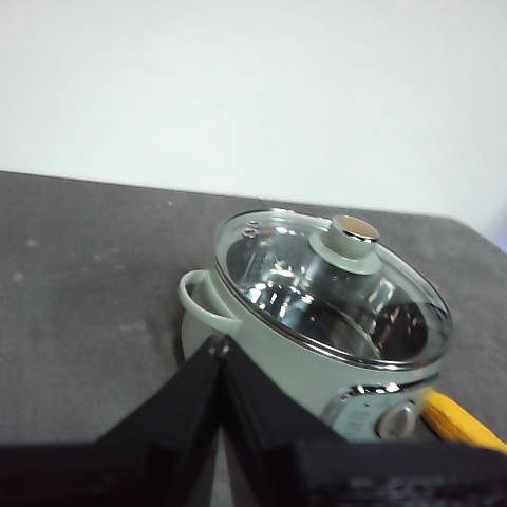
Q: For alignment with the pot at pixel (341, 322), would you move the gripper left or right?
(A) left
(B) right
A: (B)
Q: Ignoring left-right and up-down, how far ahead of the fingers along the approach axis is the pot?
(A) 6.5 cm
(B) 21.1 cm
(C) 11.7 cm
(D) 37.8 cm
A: (D)
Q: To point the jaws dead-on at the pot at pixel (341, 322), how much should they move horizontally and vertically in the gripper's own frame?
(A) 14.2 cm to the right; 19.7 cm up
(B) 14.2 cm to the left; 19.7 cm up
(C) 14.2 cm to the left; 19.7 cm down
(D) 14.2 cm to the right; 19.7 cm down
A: (D)
